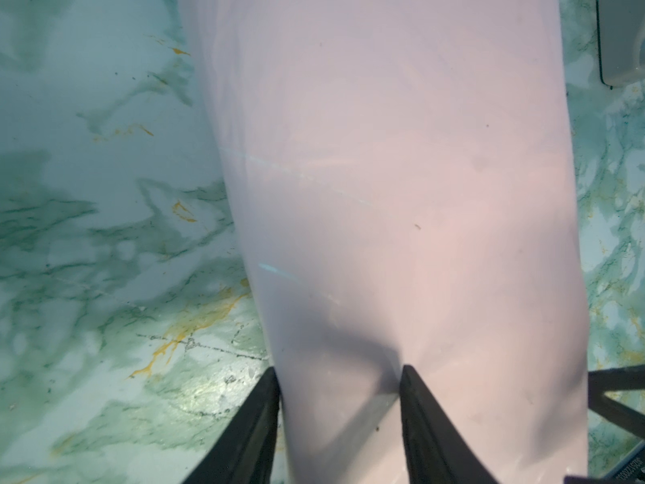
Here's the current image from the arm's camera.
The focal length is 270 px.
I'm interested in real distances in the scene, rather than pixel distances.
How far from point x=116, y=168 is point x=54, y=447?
Around 11.8 centimeters
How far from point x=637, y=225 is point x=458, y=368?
Around 35.7 centimeters
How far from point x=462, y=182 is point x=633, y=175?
Around 34.6 centimeters
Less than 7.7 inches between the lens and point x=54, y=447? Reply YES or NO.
YES
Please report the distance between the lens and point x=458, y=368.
Around 10.1 centimeters
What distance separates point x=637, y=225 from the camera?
Around 28.5 centimeters
